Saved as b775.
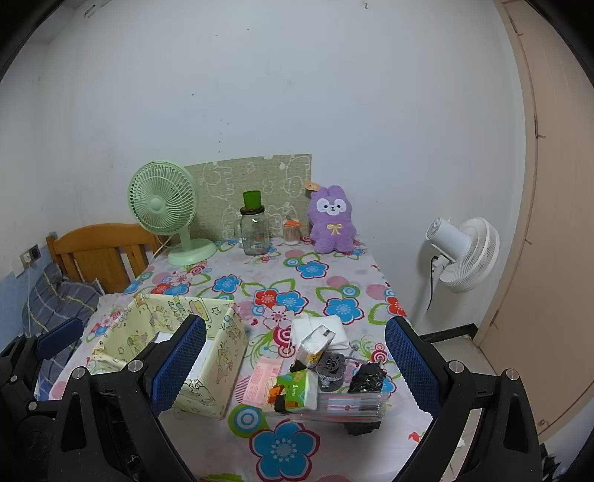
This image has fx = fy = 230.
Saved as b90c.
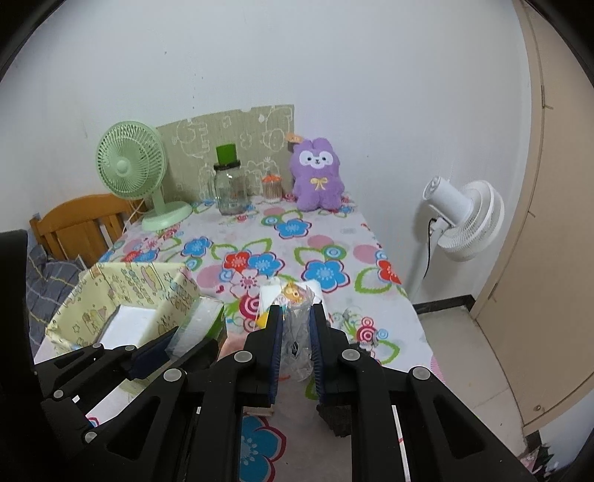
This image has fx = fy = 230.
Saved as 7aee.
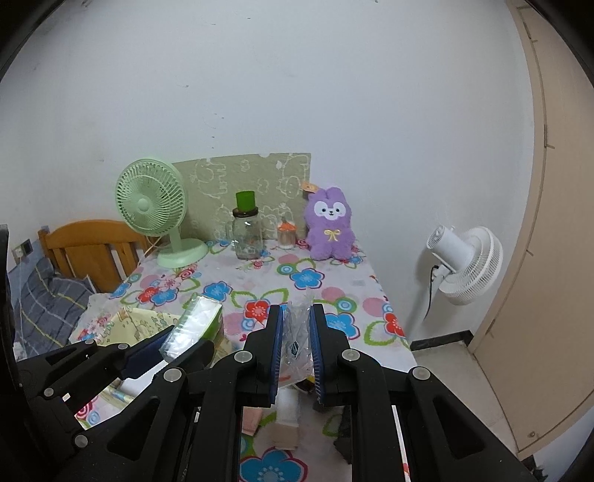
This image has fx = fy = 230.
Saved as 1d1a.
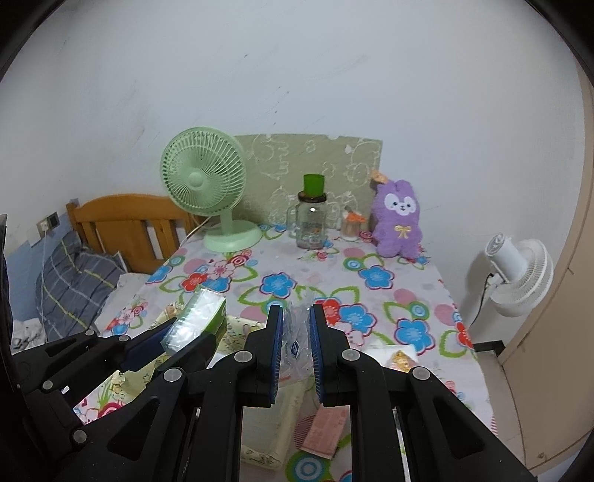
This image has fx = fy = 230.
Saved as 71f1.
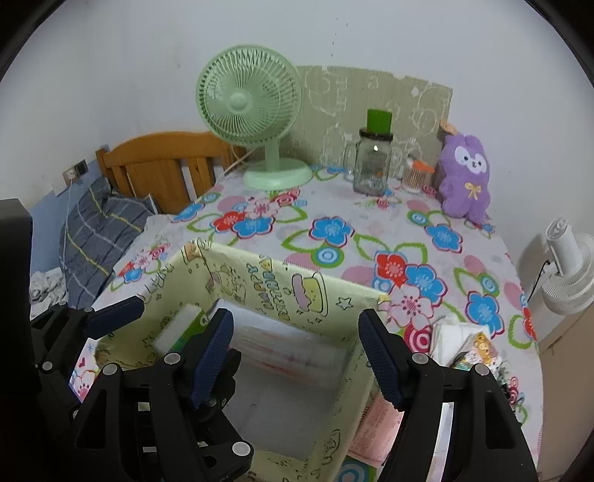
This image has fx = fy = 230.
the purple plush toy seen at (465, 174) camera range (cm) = 37.0
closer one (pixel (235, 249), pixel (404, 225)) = pixel (235, 249)
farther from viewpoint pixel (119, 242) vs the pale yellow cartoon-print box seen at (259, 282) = pixel (119, 242)
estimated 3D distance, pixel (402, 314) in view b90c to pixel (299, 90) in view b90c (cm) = 62.1
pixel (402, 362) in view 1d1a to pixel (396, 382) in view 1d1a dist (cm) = 23.6
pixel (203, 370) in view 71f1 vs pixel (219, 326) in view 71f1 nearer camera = pixel (203, 370) in view 71f1
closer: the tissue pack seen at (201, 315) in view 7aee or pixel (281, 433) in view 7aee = tissue pack seen at (201, 315) in view 7aee
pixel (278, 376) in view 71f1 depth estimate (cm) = 20.0
